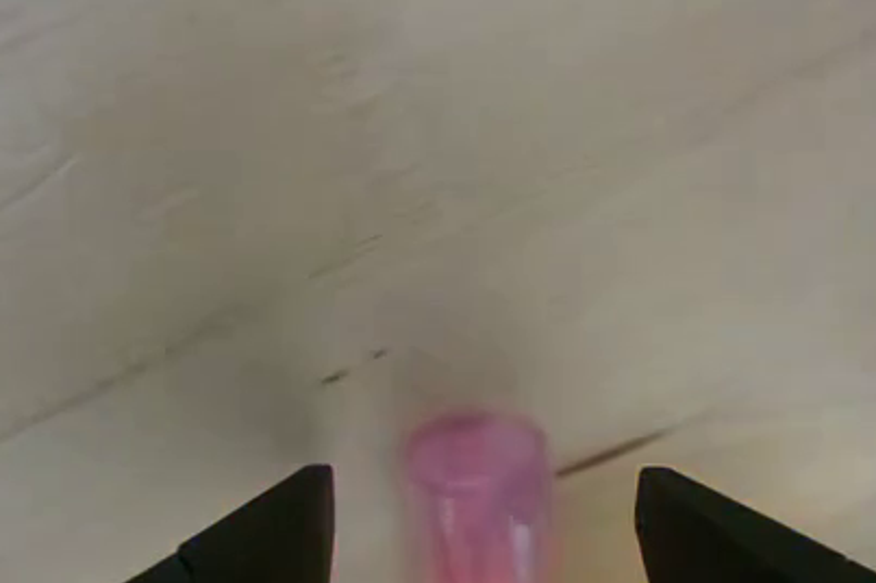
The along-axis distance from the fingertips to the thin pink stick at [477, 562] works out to 2.2 cm.
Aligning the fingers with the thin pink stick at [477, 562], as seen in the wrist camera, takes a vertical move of 2.7 cm down.
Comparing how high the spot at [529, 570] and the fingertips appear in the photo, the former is lower.
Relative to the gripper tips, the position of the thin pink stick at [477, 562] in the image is lower.
